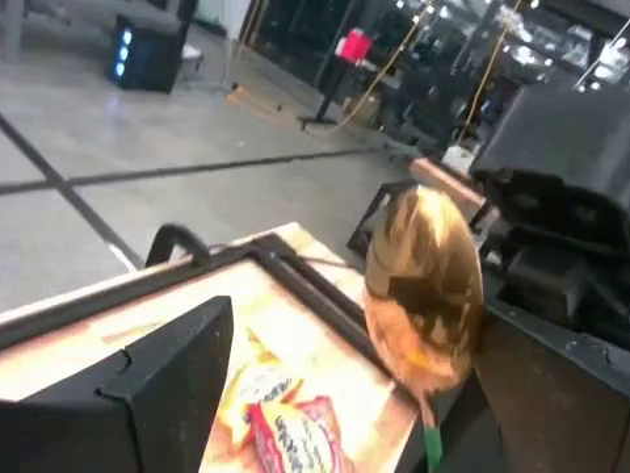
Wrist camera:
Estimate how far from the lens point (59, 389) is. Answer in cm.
About 6.0cm.

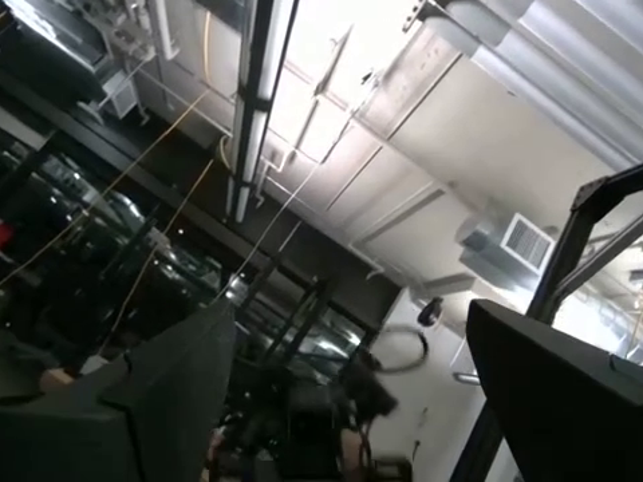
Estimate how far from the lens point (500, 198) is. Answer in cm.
About 286.8cm.

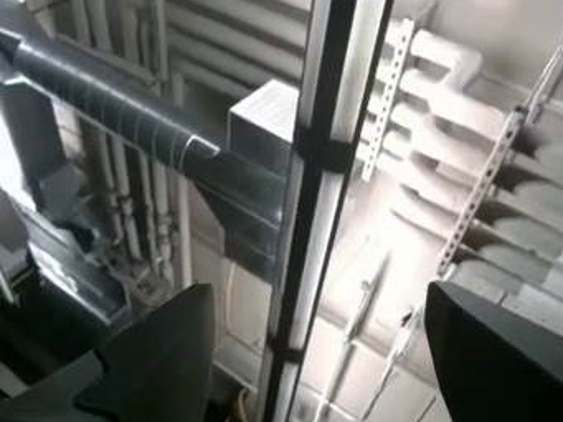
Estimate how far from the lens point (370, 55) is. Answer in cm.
About 141.7cm.

